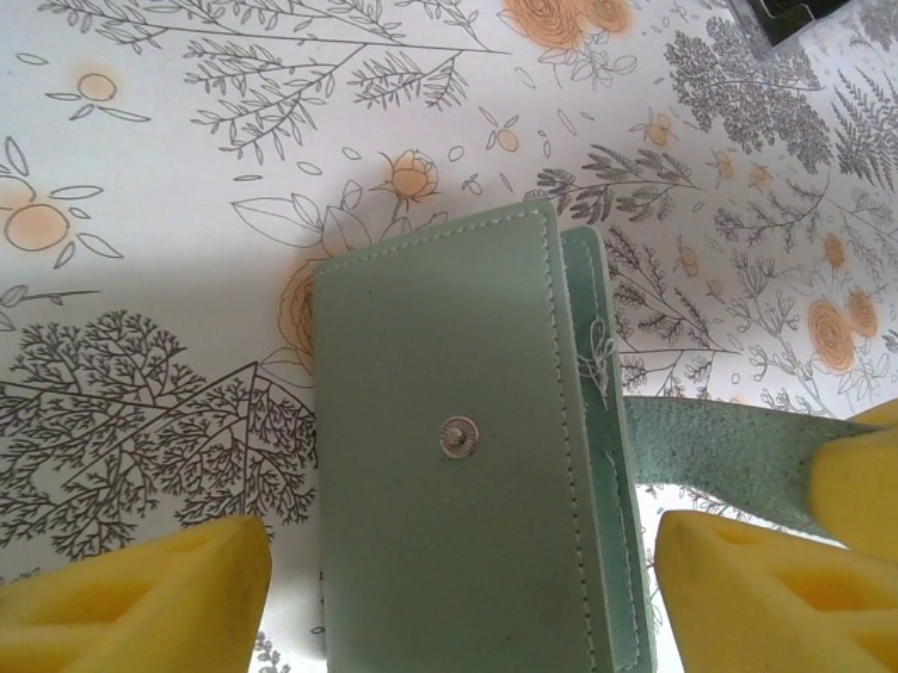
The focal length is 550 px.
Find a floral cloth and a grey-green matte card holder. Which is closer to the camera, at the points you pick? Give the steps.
Floral cloth: pixel (201, 147), depth ≈ 15.2 cm
Grey-green matte card holder: pixel (481, 468), depth ≈ 11.0 cm
Depths: 11.0 < 15.2
Closer to the camera: grey-green matte card holder
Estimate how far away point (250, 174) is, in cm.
15.7
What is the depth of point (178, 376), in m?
0.136
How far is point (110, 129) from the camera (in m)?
0.142
